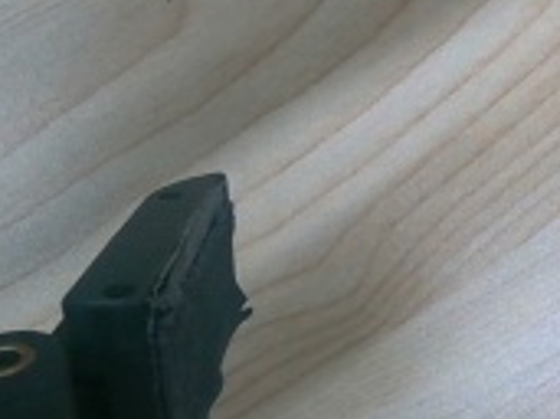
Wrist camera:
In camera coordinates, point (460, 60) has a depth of 147 mm.
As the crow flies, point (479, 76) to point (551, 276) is 44 mm.
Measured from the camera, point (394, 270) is 141 mm away.
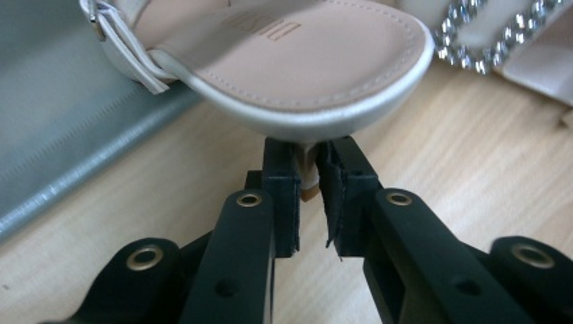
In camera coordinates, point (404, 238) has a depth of 63 mm.
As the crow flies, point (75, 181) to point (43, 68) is 75 mm.
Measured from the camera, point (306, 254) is 148 mm away.
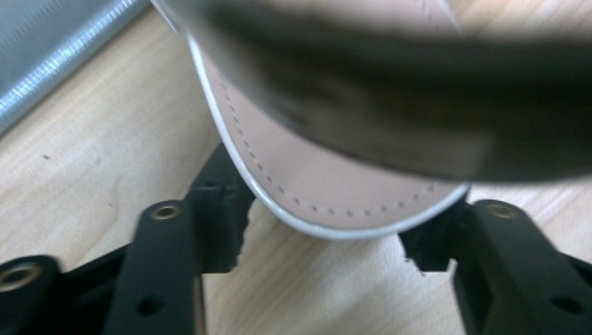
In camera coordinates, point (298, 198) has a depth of 80 mm.
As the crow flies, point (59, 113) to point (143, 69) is 41 mm.
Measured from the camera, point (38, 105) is 129 mm away.
